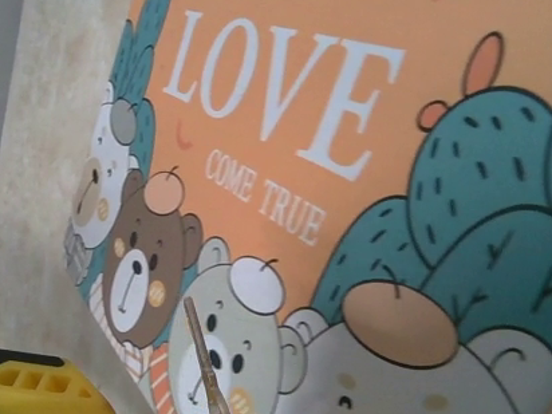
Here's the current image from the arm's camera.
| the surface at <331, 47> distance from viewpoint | 0.11 m |
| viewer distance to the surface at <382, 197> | 0.09 m |
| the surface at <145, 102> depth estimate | 0.17 m |
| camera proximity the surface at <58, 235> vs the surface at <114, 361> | the surface at <114, 361> |
